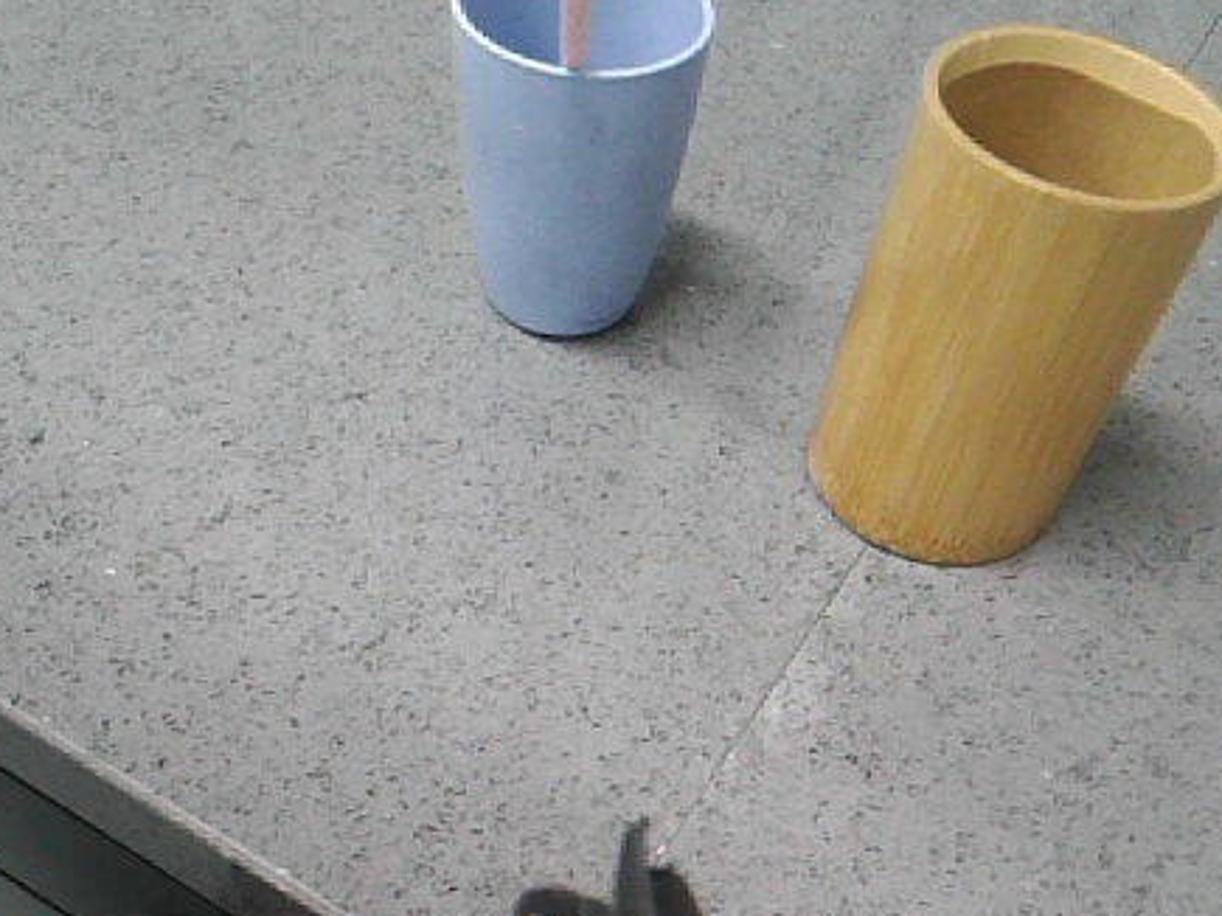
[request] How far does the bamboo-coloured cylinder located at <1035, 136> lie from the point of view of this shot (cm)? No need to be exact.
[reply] about 39 cm
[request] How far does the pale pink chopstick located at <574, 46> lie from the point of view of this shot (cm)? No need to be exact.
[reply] about 38 cm
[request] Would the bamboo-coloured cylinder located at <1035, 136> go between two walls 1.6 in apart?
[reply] no
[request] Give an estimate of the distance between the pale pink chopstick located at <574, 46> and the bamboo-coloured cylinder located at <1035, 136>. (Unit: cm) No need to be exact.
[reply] about 13 cm
